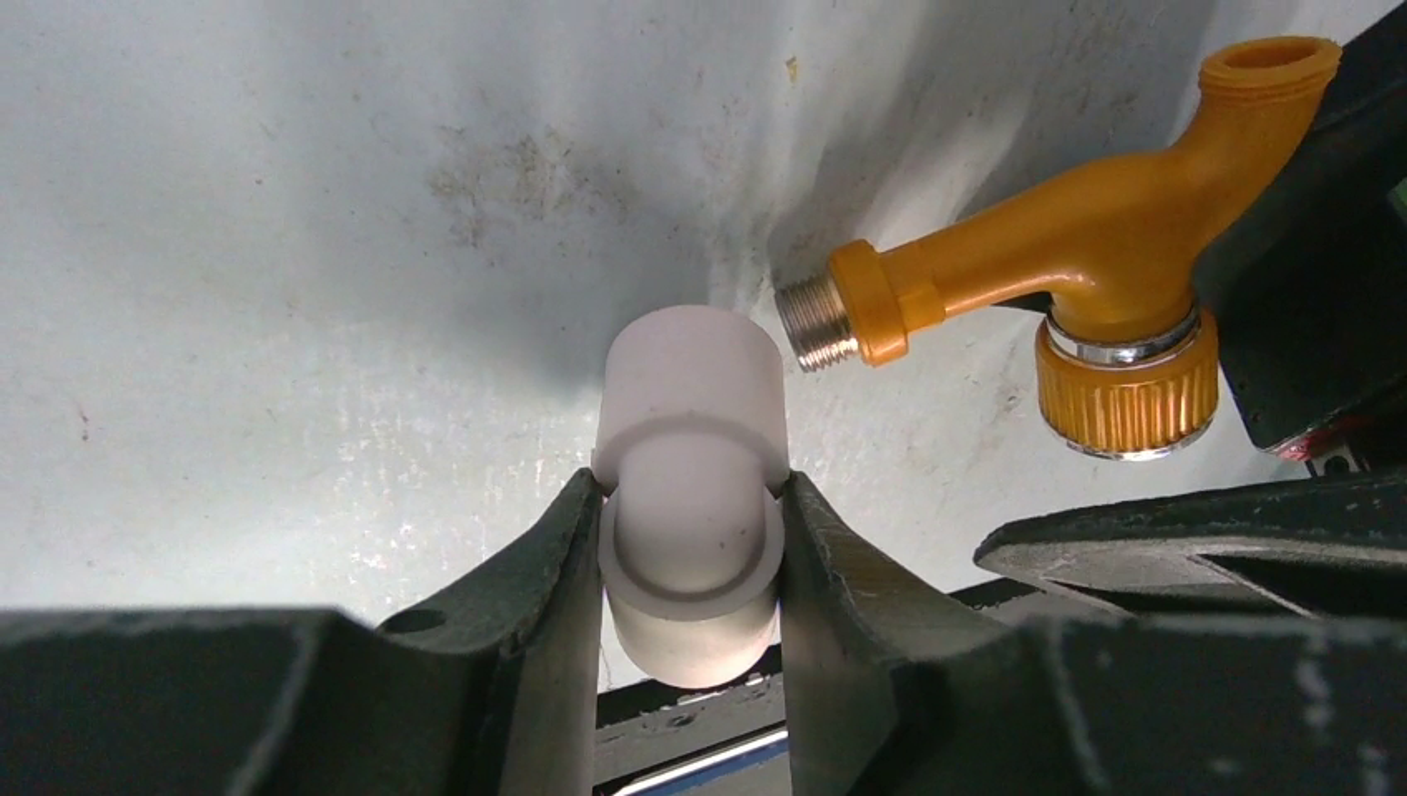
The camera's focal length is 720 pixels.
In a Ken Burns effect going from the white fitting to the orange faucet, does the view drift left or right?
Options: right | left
right
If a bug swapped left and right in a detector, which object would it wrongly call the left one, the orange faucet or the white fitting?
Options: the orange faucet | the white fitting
the orange faucet
